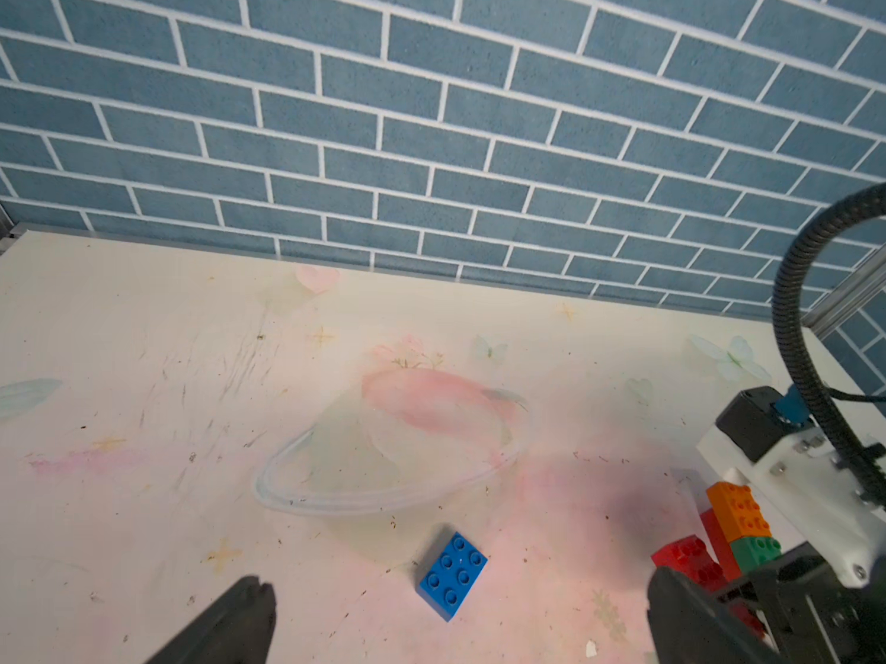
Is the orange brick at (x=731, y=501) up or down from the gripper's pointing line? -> down
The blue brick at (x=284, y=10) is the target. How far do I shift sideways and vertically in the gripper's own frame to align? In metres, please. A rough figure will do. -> left 0.15 and up 0.18
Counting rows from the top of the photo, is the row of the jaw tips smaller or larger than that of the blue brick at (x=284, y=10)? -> larger
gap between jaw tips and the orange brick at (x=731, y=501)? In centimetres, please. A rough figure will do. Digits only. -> 38
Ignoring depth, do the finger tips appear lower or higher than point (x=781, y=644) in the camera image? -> higher
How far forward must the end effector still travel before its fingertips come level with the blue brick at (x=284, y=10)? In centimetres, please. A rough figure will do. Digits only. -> 38
